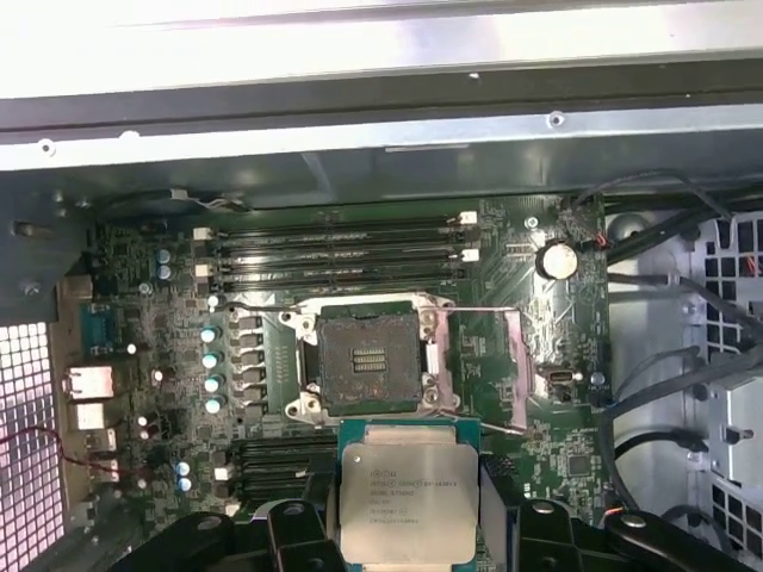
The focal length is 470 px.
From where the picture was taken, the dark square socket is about 27.8 centimetres away.
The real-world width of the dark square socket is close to 5.8 centimetres.
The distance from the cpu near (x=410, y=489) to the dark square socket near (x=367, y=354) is 13.8 centimetres.
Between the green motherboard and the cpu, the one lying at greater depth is the green motherboard.
